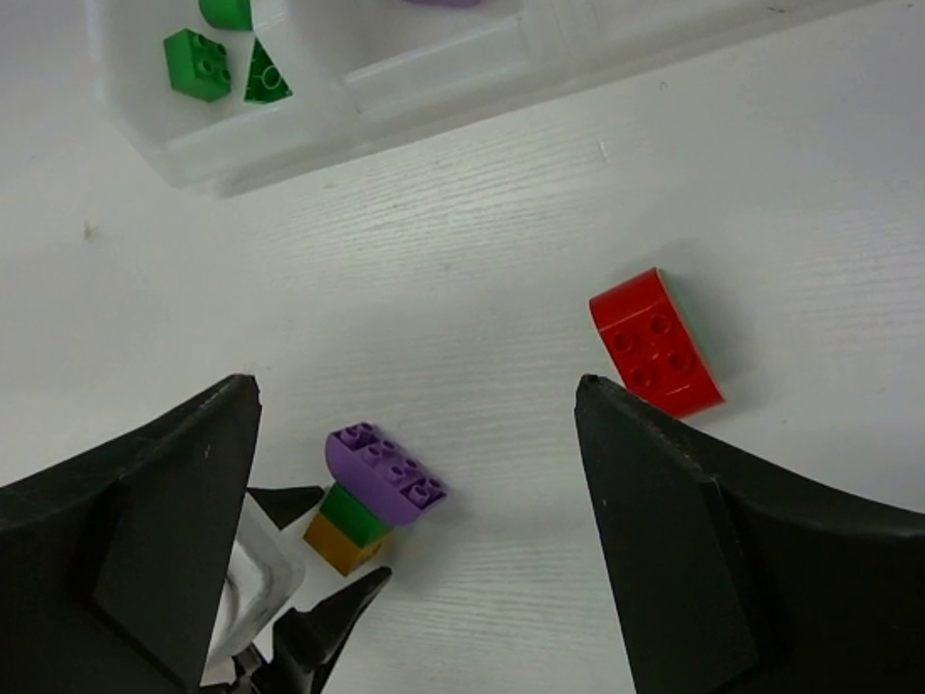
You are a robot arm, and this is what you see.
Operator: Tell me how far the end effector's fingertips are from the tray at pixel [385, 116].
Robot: approx. 21.1 cm
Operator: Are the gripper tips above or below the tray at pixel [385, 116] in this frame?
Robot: below
